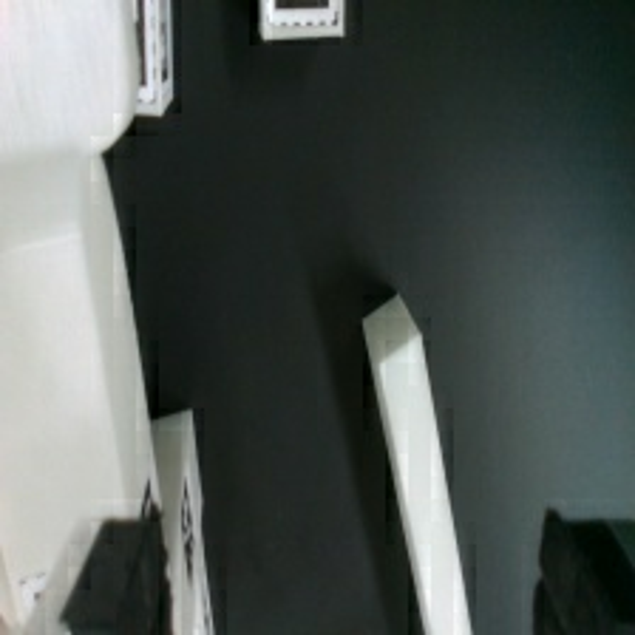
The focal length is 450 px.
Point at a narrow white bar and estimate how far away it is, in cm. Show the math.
Location: (412, 469)
Endpoints: (391, 473), (444, 462)
Span in the image = √((444 - 391)² + (473 - 462)²) = 54 px
Actual span ≈ 2.5 cm
Depth = focal length × actual span / span in the image = 450 × 2.5 / 54 = 20.8 cm
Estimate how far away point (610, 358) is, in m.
0.263
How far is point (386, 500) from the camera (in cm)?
25.3
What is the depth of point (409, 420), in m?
0.208
